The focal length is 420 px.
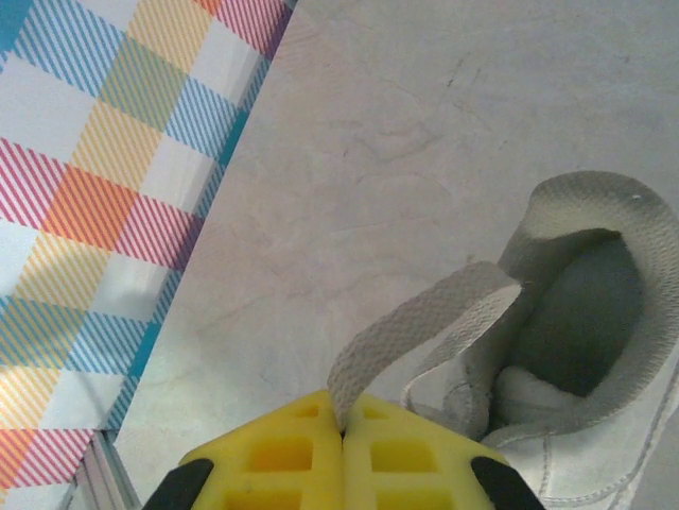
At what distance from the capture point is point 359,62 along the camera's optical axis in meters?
0.439

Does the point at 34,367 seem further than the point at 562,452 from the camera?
Yes

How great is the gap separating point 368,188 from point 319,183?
0.222ft

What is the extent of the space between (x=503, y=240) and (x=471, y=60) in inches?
6.36

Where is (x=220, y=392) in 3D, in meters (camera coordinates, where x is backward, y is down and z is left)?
(-0.433, 0.142, 0.119)

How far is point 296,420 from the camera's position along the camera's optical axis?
7.6 centimetres

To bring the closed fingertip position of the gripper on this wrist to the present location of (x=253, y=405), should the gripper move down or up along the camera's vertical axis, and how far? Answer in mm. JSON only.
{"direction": "down", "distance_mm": 105}

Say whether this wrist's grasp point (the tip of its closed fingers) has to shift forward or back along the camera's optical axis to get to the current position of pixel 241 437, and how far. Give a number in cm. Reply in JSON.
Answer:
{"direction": "back", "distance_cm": 2.2}

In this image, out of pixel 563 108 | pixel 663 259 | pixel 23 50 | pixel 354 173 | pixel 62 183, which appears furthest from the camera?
pixel 62 183

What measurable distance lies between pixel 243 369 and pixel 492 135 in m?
0.311

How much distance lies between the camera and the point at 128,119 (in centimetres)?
53.4

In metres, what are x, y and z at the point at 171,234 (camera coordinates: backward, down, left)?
(-0.609, -0.032, 0.239)

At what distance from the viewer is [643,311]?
14.0 cm

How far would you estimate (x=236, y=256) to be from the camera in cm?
48.8

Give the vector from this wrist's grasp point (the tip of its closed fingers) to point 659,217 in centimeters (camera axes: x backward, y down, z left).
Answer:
(-3.1, -4.7, -9.6)

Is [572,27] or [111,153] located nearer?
[572,27]

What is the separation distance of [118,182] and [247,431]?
55.8cm

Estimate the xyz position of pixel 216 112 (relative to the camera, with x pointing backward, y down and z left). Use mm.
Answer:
(-606, -210, 171)

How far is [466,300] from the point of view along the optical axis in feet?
0.243

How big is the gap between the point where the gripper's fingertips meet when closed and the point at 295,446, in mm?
23

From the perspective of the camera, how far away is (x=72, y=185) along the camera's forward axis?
512mm

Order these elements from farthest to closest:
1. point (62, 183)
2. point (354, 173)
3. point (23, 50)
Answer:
point (62, 183) > point (23, 50) > point (354, 173)

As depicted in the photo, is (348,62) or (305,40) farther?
(305,40)

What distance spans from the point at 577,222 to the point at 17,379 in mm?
644

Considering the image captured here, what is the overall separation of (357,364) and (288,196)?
1.291 feet

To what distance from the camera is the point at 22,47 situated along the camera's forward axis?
1.474 feet

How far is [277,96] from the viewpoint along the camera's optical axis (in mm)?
534
